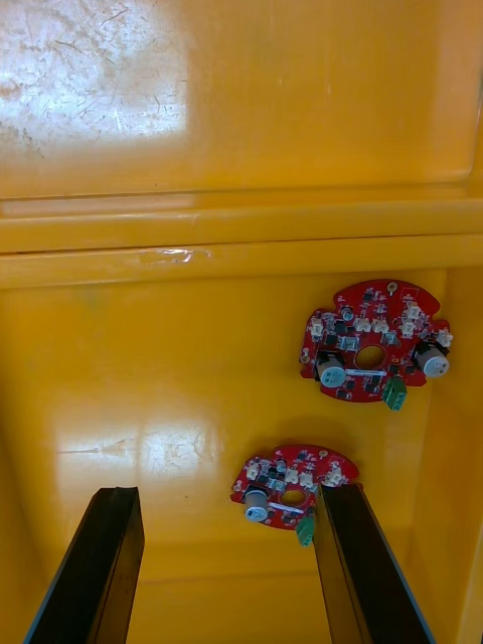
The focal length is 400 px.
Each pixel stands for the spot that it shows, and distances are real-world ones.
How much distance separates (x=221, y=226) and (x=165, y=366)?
0.123 m

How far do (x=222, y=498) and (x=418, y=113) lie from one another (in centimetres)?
28.6

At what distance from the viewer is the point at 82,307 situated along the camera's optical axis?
0.807ft

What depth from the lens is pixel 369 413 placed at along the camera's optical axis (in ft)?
0.909

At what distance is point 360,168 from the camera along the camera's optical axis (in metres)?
0.224

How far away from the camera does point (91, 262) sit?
173mm

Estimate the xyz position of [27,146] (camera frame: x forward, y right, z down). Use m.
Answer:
(0.216, -0.113, -0.091)

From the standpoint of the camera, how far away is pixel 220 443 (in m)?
0.282

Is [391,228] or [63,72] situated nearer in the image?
[391,228]

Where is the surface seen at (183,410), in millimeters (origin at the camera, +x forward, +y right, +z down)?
(272, -33, 67)

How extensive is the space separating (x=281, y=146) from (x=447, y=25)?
0.102 metres

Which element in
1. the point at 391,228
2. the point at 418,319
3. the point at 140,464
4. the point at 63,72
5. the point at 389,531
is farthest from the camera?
the point at 389,531

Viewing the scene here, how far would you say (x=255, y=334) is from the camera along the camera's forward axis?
0.835 ft

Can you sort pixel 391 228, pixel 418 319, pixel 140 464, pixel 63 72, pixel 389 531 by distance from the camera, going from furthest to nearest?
1. pixel 389 531
2. pixel 140 464
3. pixel 418 319
4. pixel 63 72
5. pixel 391 228

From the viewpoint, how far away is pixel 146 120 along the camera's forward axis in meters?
0.213

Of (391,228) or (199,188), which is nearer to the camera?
(391,228)

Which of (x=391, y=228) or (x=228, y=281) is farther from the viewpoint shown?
(x=228, y=281)

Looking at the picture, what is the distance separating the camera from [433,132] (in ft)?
0.718

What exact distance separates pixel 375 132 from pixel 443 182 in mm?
50

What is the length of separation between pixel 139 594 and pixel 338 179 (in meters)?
0.352

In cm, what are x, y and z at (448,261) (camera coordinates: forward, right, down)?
(17.6, 9.7, -2.3)

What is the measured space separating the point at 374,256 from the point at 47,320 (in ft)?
0.643

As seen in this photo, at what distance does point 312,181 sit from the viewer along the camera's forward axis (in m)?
0.226
